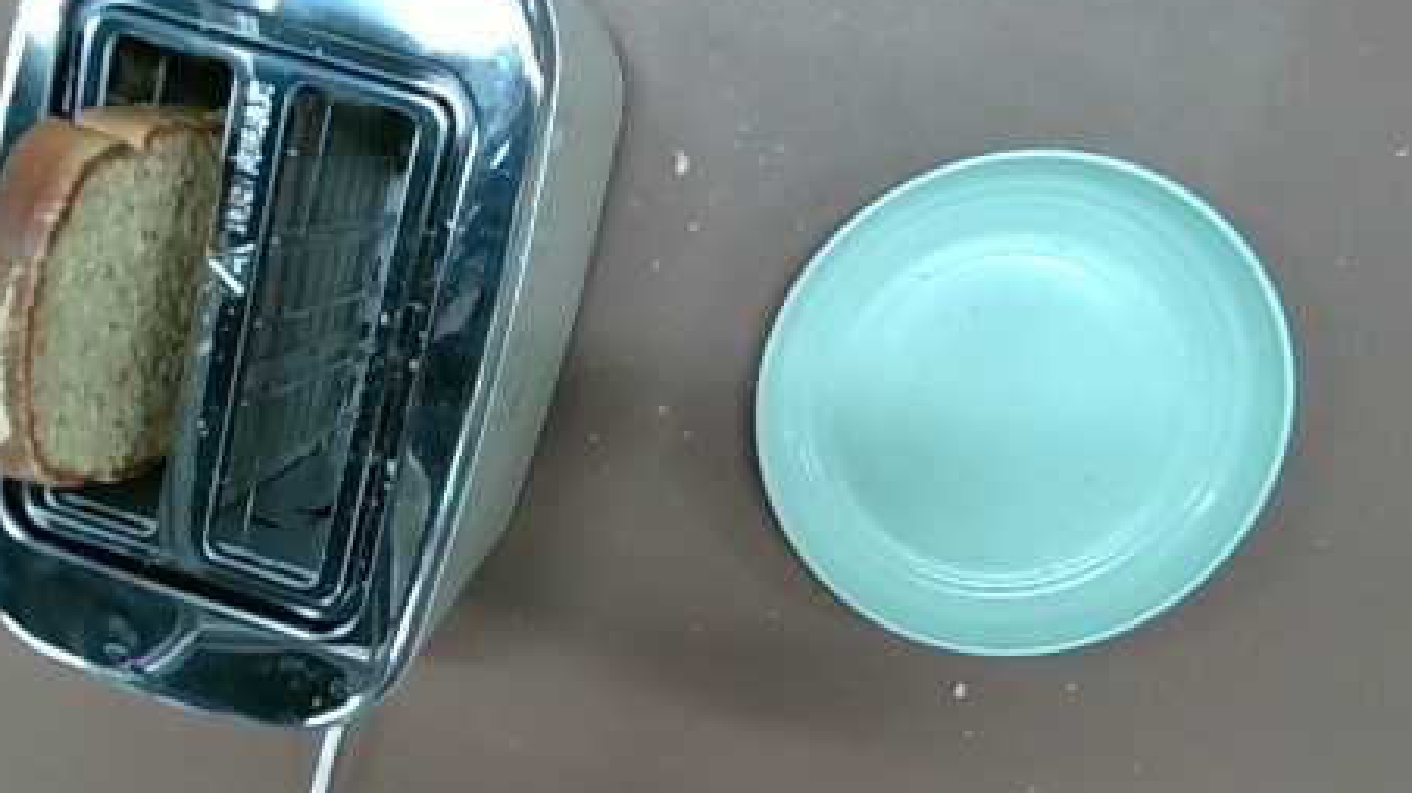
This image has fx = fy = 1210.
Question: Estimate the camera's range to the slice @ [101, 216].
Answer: Around 12.3 in.

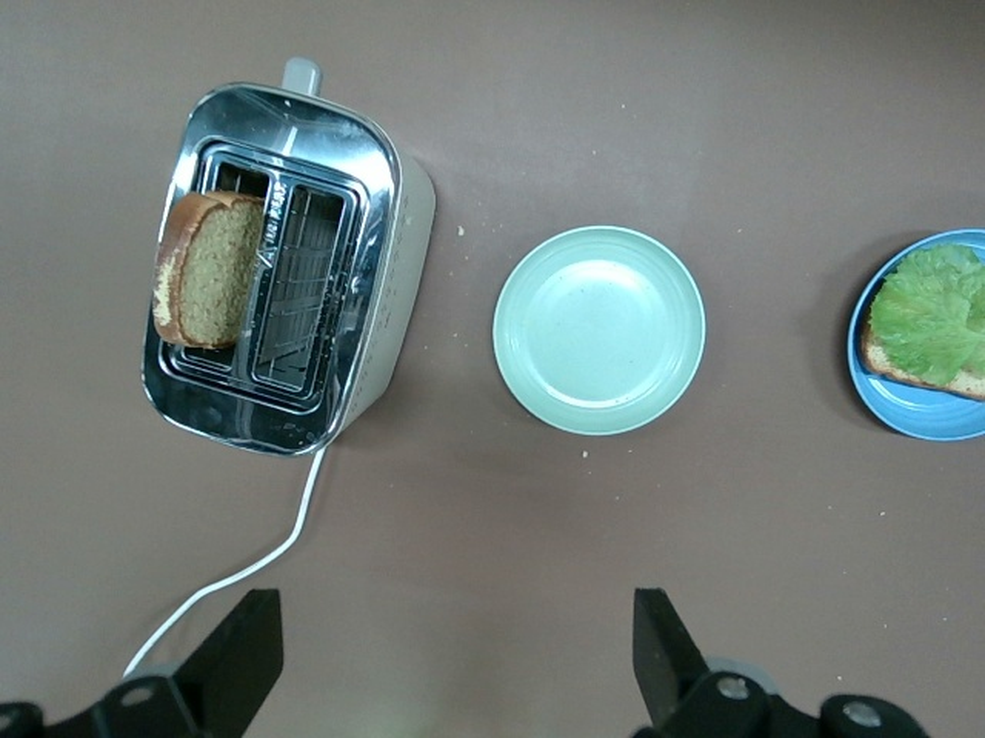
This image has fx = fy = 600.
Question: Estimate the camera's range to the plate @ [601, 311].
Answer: Around 22.7 in.

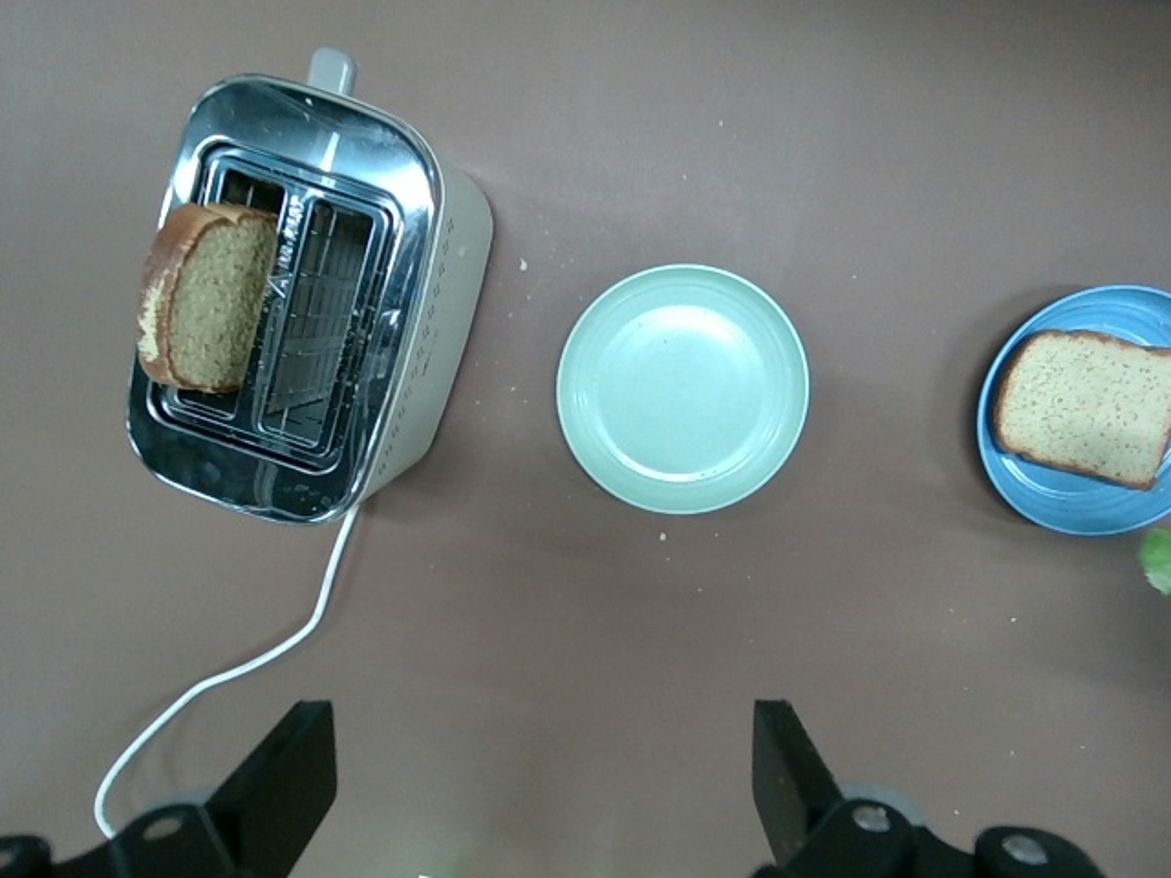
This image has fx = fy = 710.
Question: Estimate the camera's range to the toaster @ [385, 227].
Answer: Around 15.4 in.

